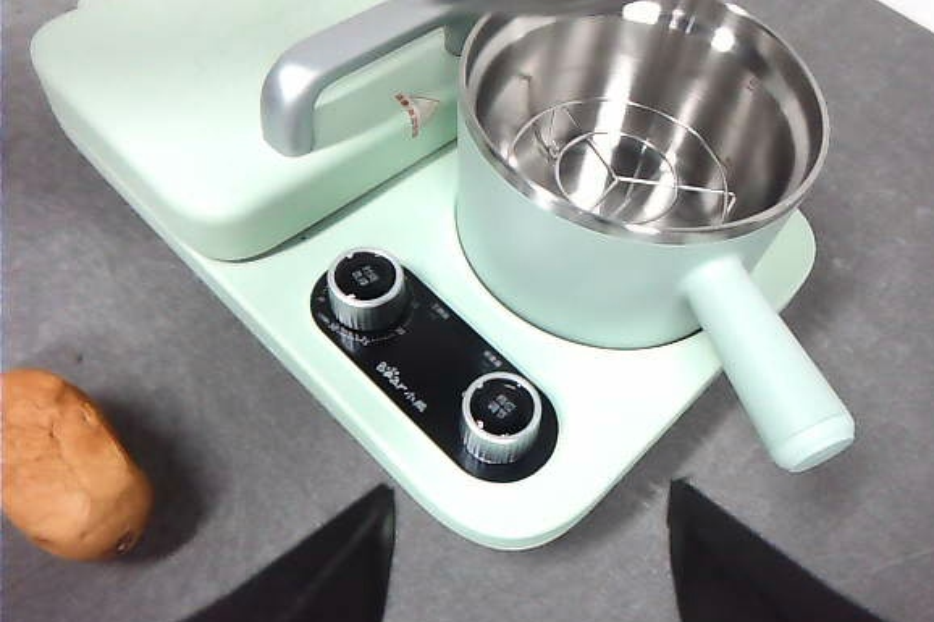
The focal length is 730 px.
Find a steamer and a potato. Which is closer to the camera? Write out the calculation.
Steamer: pixel (639, 172), depth ~ 36.6 cm
Potato: pixel (65, 464), depth ~ 29.4 cm
Comparison: 29.4 < 36.6
Closer: potato
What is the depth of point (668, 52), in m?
0.347
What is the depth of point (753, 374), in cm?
27.4
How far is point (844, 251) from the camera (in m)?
0.475
